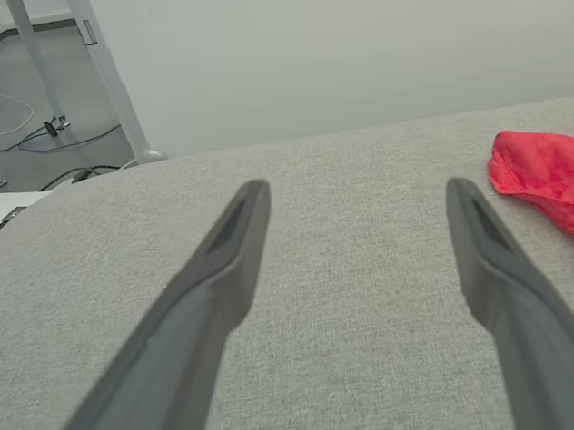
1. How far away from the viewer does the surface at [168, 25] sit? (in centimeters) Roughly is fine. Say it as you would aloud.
sixty-one centimetres
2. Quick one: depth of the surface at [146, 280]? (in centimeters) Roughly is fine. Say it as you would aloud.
thirty-two centimetres
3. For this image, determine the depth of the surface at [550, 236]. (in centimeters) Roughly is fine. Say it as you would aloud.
twenty-six centimetres
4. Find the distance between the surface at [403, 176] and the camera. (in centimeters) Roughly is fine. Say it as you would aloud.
thirty-four centimetres
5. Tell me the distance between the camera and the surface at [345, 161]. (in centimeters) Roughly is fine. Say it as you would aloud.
thirty-eight centimetres
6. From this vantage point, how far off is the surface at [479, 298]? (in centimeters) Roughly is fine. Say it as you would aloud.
eight centimetres
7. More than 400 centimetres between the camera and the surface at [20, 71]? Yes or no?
no
